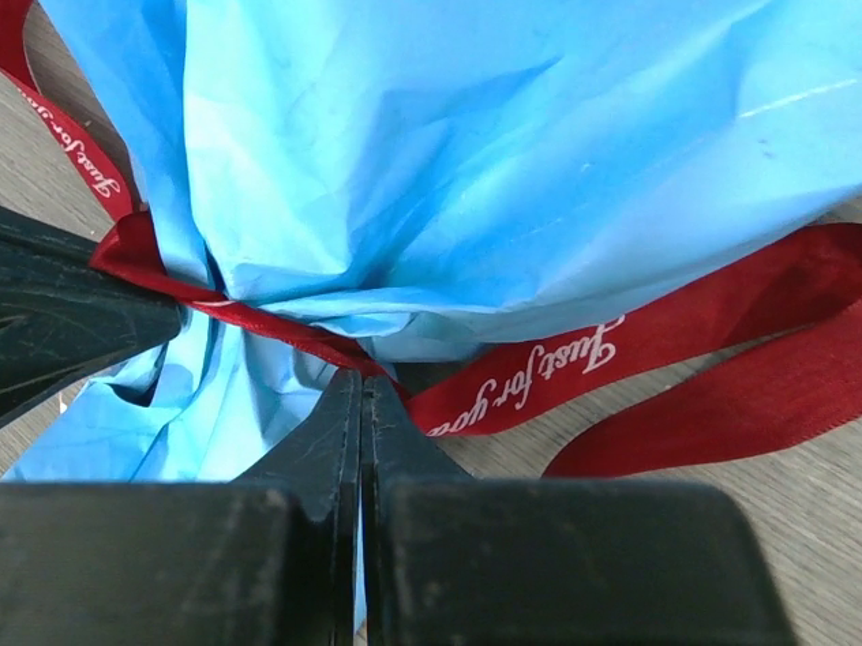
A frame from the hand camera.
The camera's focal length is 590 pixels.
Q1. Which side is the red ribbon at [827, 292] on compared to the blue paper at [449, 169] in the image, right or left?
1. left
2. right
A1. 2. right

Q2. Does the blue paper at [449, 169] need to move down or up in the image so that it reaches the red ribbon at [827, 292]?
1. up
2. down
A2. 2. down

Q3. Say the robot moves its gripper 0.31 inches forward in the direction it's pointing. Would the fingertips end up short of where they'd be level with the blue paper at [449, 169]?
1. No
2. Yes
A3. 2. Yes

